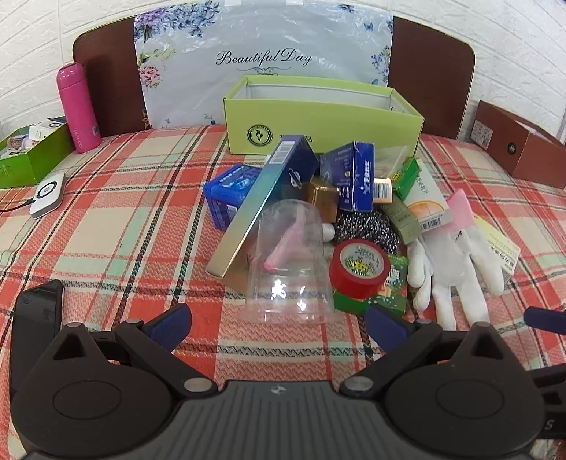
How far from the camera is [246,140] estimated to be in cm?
37.8

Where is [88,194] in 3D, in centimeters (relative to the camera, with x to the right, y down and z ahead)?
(-28.2, -5.4, 32.0)

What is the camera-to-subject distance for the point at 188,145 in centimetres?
41.8

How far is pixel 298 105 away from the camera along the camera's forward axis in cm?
34.1

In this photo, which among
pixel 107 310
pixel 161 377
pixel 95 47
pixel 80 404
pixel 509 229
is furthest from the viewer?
pixel 95 47

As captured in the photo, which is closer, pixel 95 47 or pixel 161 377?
pixel 161 377

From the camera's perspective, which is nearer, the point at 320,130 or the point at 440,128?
the point at 320,130

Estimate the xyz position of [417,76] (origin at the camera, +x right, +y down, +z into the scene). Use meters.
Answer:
(0.276, -0.317, 0.443)

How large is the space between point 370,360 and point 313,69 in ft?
1.563

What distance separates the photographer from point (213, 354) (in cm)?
17.9

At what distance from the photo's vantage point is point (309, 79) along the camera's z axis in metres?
0.452

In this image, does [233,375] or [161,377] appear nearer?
[161,377]

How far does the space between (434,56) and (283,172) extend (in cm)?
48.3

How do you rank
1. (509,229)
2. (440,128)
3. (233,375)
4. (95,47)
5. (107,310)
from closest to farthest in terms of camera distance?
(233,375)
(107,310)
(509,229)
(95,47)
(440,128)

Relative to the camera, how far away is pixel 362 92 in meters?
0.464

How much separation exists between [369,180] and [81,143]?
22.10 inches

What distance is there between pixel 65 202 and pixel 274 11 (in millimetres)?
465

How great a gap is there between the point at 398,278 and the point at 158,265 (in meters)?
0.220

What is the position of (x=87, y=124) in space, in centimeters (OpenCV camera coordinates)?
(-40.1, -22.2, 42.4)

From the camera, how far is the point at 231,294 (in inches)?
8.70

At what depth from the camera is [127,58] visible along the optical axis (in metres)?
0.391

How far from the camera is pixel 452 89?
452mm

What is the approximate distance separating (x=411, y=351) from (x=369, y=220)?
17.8cm
